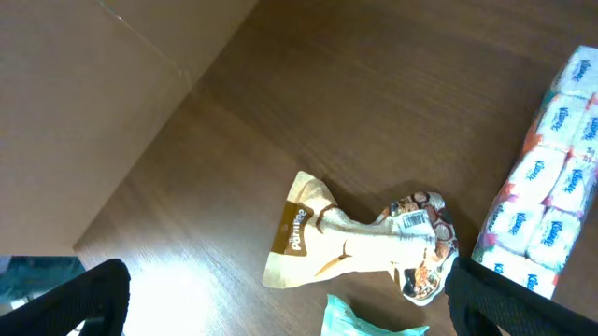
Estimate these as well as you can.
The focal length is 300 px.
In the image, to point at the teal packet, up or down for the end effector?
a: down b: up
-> a
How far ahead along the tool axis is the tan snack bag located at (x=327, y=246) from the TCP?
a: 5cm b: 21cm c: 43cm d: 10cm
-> b
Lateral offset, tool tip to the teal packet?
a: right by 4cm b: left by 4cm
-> a
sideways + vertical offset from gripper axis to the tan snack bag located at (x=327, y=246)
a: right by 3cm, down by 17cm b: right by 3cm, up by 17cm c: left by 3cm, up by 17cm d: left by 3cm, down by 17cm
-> a
